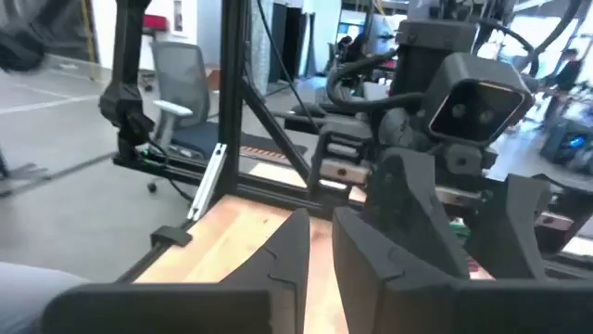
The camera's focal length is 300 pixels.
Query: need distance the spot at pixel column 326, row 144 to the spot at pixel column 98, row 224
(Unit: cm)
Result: About 199.4 cm.
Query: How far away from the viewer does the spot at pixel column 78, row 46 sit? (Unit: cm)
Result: 547.5 cm, roughly.
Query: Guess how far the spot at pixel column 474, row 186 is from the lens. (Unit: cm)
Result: Roughly 20.2 cm.
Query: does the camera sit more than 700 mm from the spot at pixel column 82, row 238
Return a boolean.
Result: true
